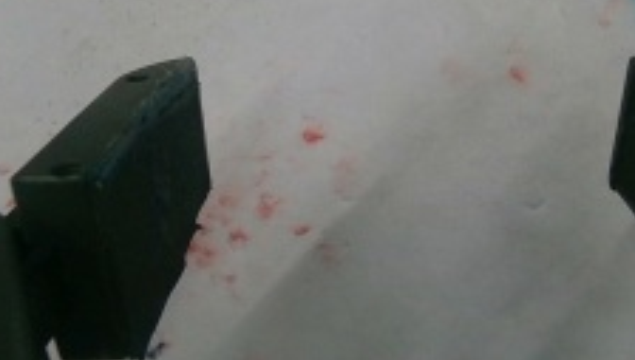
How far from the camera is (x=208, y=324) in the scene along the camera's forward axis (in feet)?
0.391

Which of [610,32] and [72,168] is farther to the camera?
[610,32]

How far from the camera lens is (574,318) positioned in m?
0.105

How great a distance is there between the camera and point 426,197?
12.0 cm

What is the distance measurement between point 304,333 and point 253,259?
0.018 metres

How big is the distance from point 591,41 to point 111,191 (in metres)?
0.102

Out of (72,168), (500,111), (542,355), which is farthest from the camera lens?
(500,111)

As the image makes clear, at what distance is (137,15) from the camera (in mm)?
156

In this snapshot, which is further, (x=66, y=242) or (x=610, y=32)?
(x=610, y=32)

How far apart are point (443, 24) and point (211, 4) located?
0.190 feet

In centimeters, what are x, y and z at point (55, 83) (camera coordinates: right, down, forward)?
(-6.3, -2.3, 15.3)

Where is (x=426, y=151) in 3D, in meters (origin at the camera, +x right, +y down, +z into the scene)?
(0.022, -0.006, 0.124)

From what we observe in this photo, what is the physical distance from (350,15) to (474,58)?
32mm

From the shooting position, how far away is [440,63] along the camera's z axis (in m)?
0.131

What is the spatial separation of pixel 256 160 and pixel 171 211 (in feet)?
0.136

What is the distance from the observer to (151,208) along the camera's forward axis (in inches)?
3.34

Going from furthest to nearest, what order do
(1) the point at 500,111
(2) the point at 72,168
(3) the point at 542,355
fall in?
(1) the point at 500,111 > (3) the point at 542,355 > (2) the point at 72,168

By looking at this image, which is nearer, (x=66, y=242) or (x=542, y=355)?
(x=66, y=242)

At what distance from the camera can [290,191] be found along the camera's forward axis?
5.00 inches

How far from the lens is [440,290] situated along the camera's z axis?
112 mm

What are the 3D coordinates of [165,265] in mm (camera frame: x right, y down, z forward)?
(-21, 12, 89)

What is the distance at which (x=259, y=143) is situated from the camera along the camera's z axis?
0.437 feet
